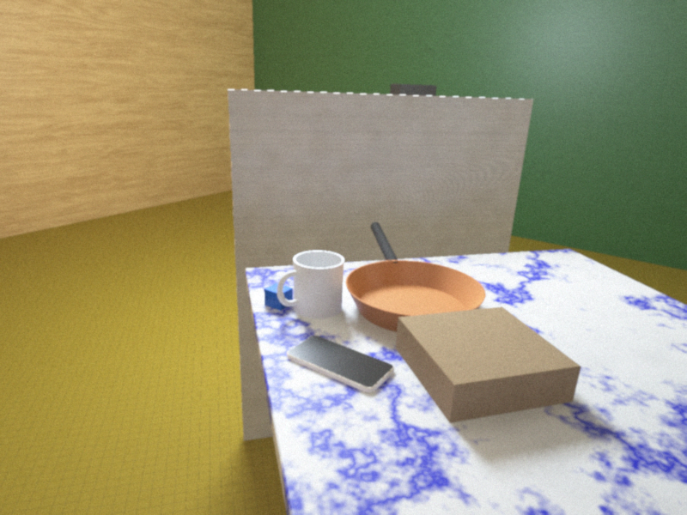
Query: Compute the depth of the pan at (x=409, y=287) in camera coordinates. A rough figure will do.
Result: 91 centimetres
Query: Quick one: depth of the mug at (x=315, y=284)? A rough figure will do.
Result: 77 centimetres
Query: How far from the camera would you say the spot at (x=108, y=315) is? A rough figure will do.
Result: 217 centimetres
Query: Depth of the box at (x=484, y=363) from the viewer? A rough figure will do.
Result: 58 centimetres
